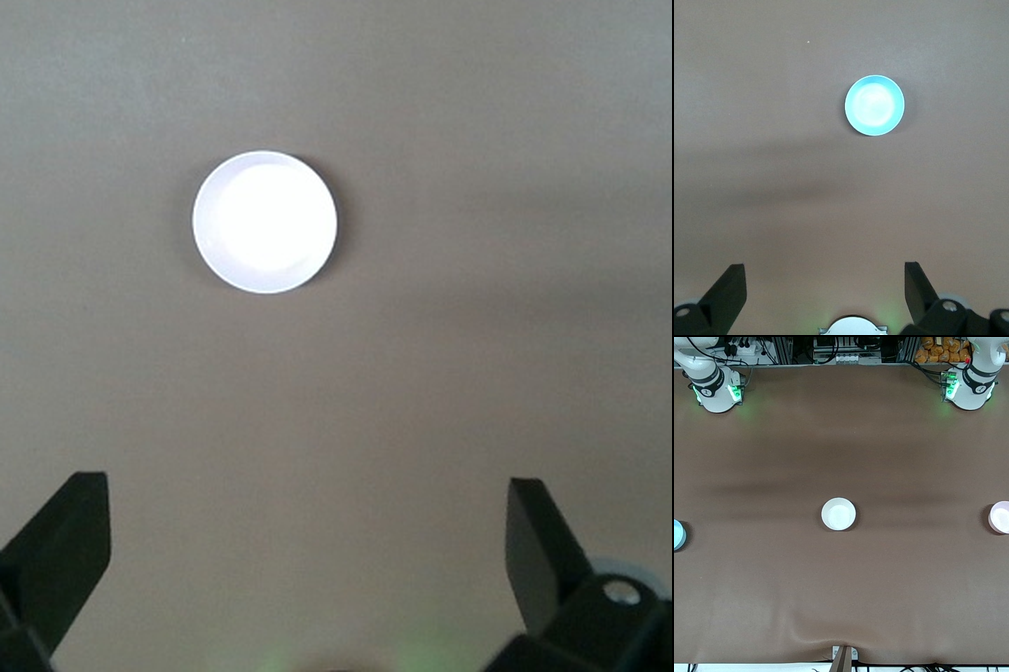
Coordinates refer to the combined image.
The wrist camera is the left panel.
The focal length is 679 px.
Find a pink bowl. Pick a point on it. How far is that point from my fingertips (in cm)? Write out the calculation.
Where the fingertips would meet: pixel (310, 516), depth ≈ 16.4 cm
Pink bowl: pixel (264, 222), depth ≈ 60.0 cm
Ahead = object depth − fingertip depth = 60.0 − 16.4 = 43.6 cm
Right of the fingertips ≈ -6.8 cm
Down from the fingertips ≈ -9.6 cm
Total distance = √(ahead² + right² + down²) = √(43.6² + (-6.8)² + (-9.6)²) = 45.2 cm
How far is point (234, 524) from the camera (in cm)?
65.7
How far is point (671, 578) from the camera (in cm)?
66.5
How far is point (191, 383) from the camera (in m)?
0.631
